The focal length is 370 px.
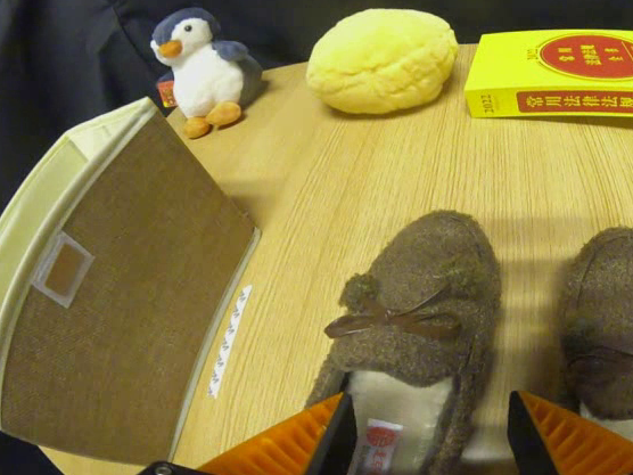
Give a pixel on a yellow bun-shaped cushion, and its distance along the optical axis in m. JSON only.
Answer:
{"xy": [381, 59], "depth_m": 0.321}

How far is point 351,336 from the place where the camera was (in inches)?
6.55

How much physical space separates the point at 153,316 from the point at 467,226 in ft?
0.729

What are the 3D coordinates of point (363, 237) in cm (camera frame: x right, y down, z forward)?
(3.8, 0.0, 30.2)

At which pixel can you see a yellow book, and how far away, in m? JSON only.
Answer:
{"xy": [592, 78], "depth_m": 0.248}

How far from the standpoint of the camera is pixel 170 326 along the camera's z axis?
0.262m

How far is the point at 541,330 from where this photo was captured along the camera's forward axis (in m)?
0.195

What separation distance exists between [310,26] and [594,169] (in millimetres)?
574

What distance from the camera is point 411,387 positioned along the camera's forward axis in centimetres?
14.1

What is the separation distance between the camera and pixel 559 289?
206 mm

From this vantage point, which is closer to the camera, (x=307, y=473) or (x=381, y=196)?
(x=307, y=473)

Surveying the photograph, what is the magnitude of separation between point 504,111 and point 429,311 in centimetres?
27.2

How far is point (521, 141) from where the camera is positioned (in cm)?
29.8

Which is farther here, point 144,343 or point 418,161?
point 418,161

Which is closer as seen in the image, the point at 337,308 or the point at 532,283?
the point at 532,283

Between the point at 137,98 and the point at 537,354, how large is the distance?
1.018 meters

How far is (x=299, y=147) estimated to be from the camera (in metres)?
0.417

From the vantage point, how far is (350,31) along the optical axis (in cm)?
33.0

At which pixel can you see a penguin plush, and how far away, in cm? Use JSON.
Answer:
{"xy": [205, 70], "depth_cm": 45.8}

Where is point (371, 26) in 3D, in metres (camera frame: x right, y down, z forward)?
(0.037, -0.241, 0.319)
